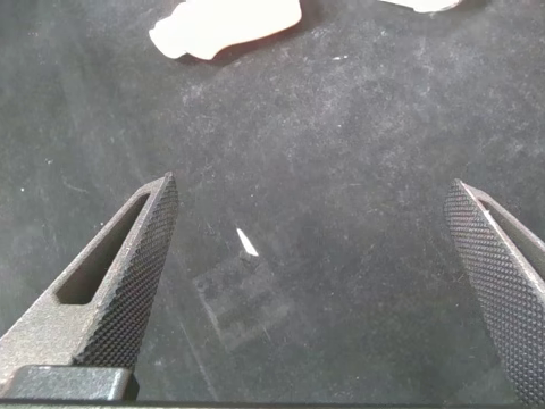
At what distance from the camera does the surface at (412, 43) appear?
10.1 inches
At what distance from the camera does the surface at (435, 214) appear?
8.4 inches
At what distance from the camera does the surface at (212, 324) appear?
9.1 inches
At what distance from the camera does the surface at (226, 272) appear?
9.4 inches
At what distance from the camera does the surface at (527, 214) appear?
7.9 inches
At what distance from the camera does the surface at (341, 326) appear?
8.2 inches
